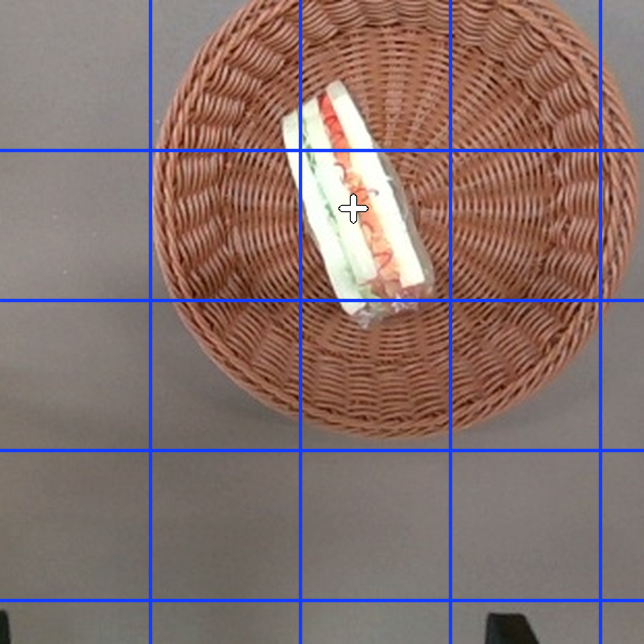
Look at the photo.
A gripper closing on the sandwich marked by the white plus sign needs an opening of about 5 cm.
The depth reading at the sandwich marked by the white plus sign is 44 cm.
